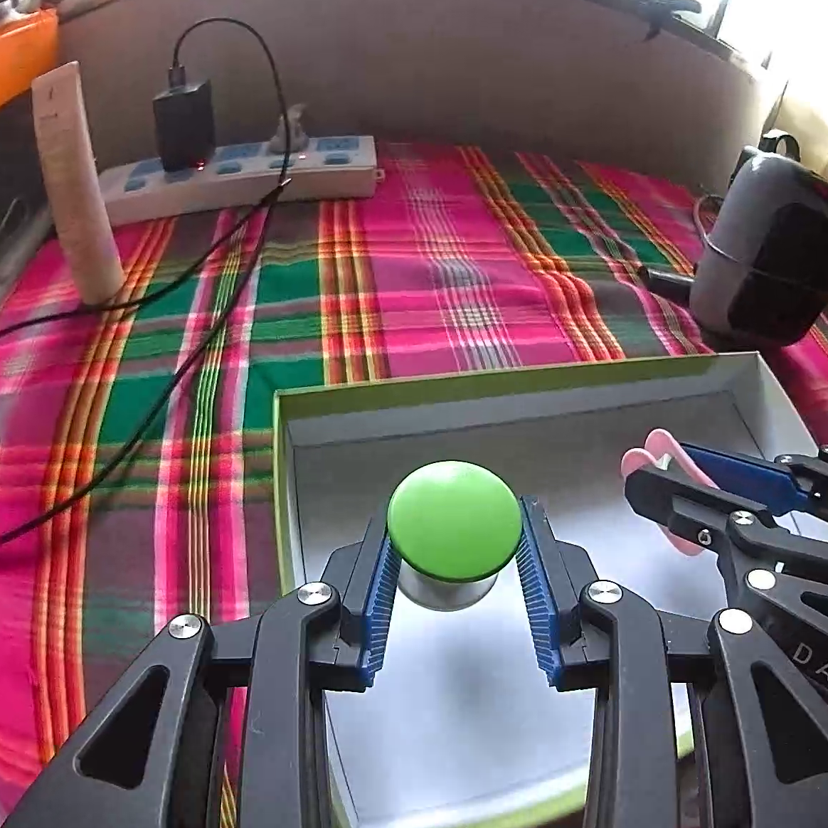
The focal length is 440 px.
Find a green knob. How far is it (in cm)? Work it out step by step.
Location: (451, 516)
Endpoints: (387, 522), (520, 522)
Apparent size = 520 - 387 = 133 px
Actual size: about 3.2 cm
Depth = focal length * actual size / apparent size = 440 * 3.2 / 133 = 10.6 cm
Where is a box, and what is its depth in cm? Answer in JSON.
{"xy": [459, 740], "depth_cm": 11.0}
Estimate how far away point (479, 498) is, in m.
0.107
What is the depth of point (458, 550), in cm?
9.8
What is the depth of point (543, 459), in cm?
18.0
